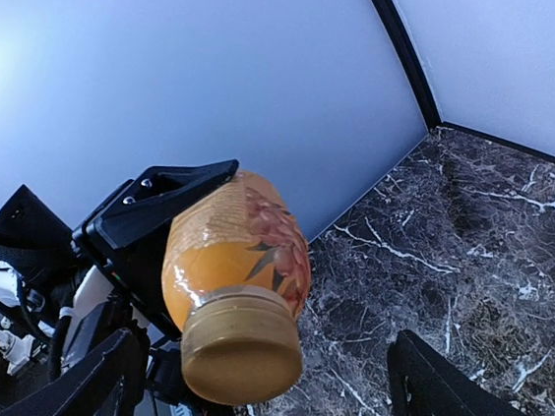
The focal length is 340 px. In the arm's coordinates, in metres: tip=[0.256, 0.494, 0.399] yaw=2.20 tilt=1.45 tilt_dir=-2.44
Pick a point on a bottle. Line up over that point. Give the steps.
Bottle: pixel (237, 268)
Where the gripper would land: (265, 351)
Offset right in the picture ≈ -0.005 m
Offset up in the picture ≈ 0.029 m
Picture right, in the arm's axes = (cos(yaw), sin(yaw)) = (cos(2.20), sin(2.20)) = (-0.589, 0.808)
Picture up, in the arm's axes = (-sin(yaw), cos(yaw)) = (-0.808, -0.589)
Move = offset right · picture right + offset up · picture up = -0.005 · (-0.589, 0.808) + 0.029 · (-0.808, -0.589) = (-0.020, -0.021) m
Goal = tip + move = (0.256, 0.494) + (-0.020, -0.021) = (0.236, 0.473) m
Distance to move = √((-0.020)² + (-0.021)²) = 0.029 m
Lined up already (within 0.02 m)? 0.029 ≥ 0.02, so no
